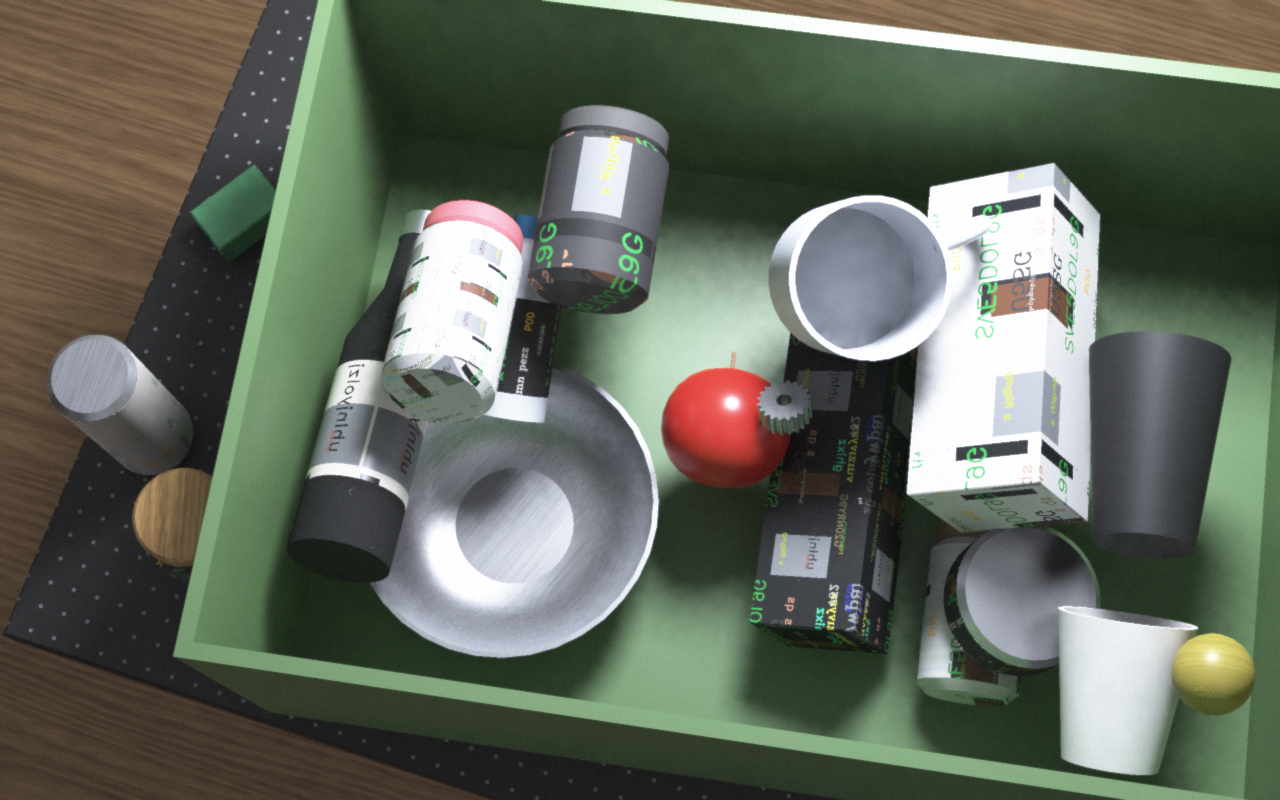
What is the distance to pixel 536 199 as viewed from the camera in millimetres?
1290

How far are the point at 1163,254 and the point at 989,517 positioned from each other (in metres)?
0.265

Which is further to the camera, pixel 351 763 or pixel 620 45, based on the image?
pixel 351 763

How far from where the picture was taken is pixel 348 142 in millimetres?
1171

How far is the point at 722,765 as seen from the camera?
1.091 metres

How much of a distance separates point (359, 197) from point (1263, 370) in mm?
582

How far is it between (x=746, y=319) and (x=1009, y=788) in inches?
15.35

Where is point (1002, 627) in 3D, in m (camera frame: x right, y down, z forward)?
(0.205, 0.128, 1.099)

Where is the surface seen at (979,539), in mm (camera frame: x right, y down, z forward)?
(195, 80, 1116)

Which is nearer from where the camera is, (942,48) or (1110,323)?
(942,48)

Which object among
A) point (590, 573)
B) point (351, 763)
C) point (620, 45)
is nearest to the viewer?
point (620, 45)

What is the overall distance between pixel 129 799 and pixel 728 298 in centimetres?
88.9

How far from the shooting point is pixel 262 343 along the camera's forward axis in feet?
3.431

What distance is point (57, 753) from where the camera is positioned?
72.32 inches

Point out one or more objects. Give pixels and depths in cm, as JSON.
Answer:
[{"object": "jar", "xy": [600, 211], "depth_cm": 109.7}, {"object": "mug", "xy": [866, 276], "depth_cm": 114.9}]

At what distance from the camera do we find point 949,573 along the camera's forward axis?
1.131m

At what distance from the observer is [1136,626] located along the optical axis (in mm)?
1034

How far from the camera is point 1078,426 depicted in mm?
1096
